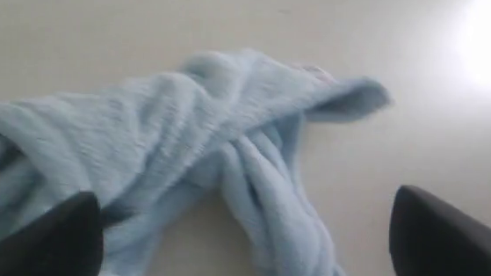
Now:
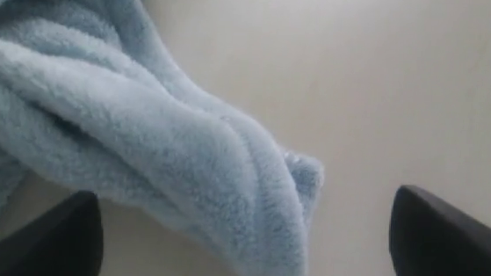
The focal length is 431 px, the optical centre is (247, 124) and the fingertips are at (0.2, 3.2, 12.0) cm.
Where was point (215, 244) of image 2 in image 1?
out of view
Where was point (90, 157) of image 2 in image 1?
[254, 212]
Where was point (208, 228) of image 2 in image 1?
[281, 275]
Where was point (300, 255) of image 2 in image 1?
out of view
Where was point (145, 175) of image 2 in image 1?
[272, 235]
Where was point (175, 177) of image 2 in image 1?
[285, 243]
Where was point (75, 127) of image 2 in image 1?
[256, 195]
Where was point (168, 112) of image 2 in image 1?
[296, 210]
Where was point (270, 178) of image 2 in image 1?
[323, 268]
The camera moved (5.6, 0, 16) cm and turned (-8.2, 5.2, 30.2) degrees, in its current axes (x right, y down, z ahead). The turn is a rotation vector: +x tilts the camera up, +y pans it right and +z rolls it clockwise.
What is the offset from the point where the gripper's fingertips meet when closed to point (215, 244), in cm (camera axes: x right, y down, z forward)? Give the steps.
Match in image 1: out of view, so can't triangulate
Depth ≈ 16.9 cm
Right of the camera = (x − centre x) × depth / focal length = (215 − 247) × 16.9 / 431 = -1.3 cm
Down from the camera = (y − centre y) × depth / focal length = (244 − 124) × 16.9 / 431 = 4.7 cm
From the fingertips = (right, down, depth) − fingertips = (-1.3, 4.7, 16.9) − (0.2, 3.2, 12.0) = (-1.5, 1.5, 4.9) cm
Would closing now pinch that exact spot? no
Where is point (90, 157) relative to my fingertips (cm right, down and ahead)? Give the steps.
Match in image 1: (254, 212)
Lens distortion: small
Without the rotation = (254, 212) rotated by (8.2, -5.2, -30.2) degrees = (244, 147)
Shift in x = 244 − 90 = 154 px
Pixels from centre = 244 − 247 = -3 px
Depth = (focal length × move right − pixels from centre × move ahead) / shift = (431 × 5.6 − (-3) × 16) / 154 = (2413.6 − (-48)) / 154 = 2461.6 / 154 = 16.0 cm
Right of the camera = (x − centre x) × depth / focal length = (90 − 247) × 16.0 / 431 = -5.8 cm
Down from the camera = (y − centre y) × depth / focal length = (157 − 124) × 16.0 / 431 = 1.2 cm
From the fingertips = (right, down, depth) − fingertips = (-5.8, 1.2, 16.0) − (0.2, 3.2, 12.0) = (-6.0, -2.0, 4.0) cm
Would closing now pinch that exact spot? no
